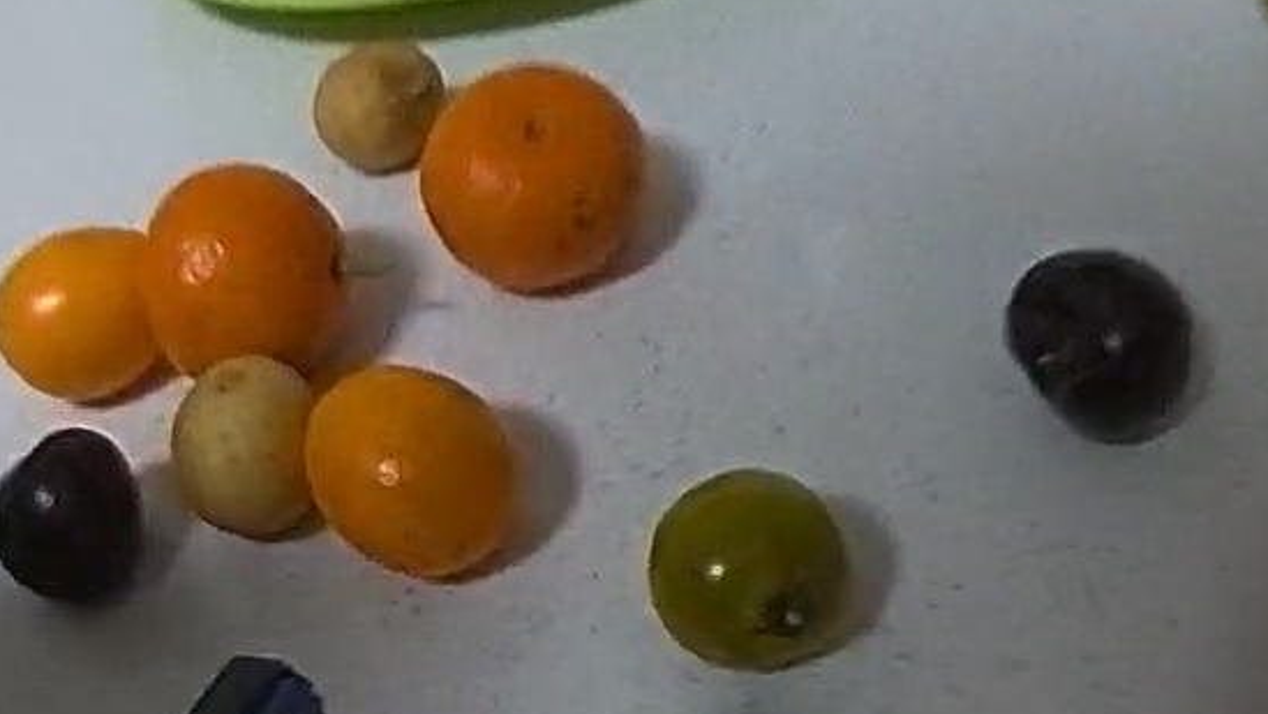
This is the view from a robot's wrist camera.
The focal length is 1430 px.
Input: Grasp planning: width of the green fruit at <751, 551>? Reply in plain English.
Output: The green fruit at <751, 551> is approximately 27 mm in width.
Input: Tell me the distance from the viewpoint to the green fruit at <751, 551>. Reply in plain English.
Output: From the viewpoint of this photo, the green fruit at <751, 551> is 186 mm away.
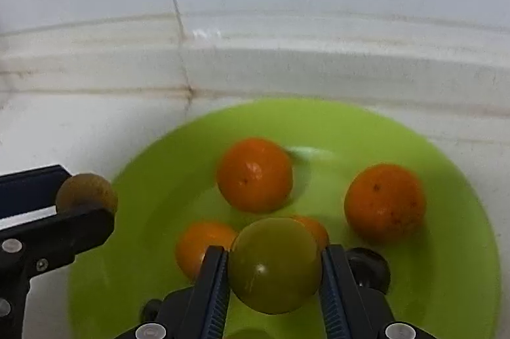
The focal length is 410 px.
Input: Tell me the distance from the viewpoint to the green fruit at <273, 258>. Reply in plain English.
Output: From the viewpoint of this photo, the green fruit at <273, 258> is 105 mm away.
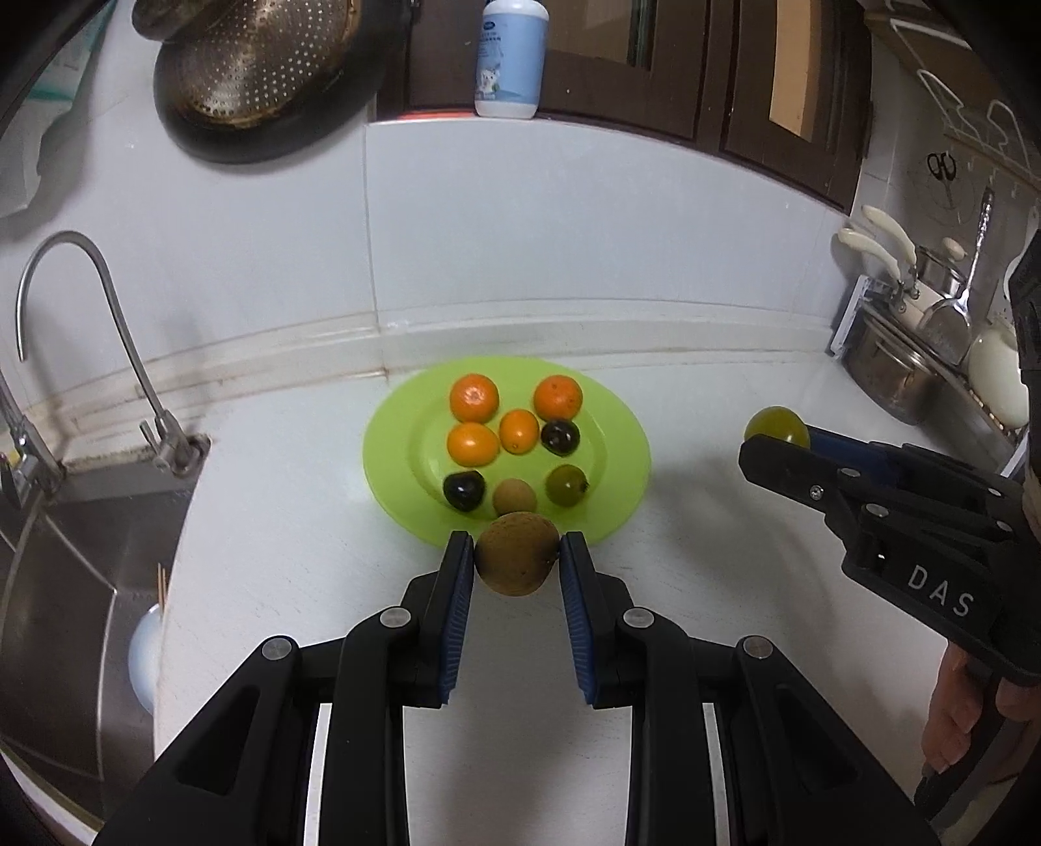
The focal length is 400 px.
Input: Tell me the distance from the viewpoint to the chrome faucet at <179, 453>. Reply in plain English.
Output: From the viewpoint of this photo, the chrome faucet at <179, 453> is 278 mm away.
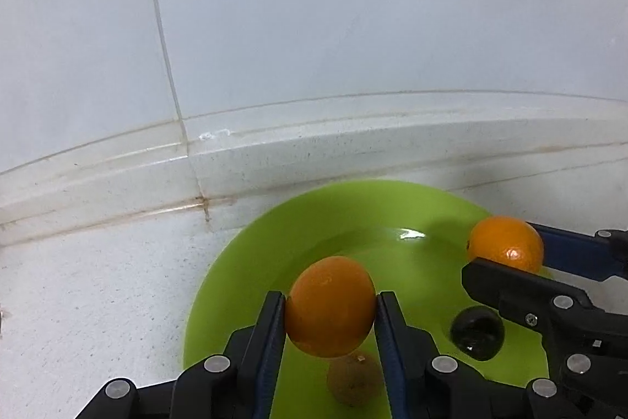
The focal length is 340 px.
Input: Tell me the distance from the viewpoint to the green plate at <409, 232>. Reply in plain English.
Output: From the viewpoint of this photo, the green plate at <409, 232> is 212 mm away.
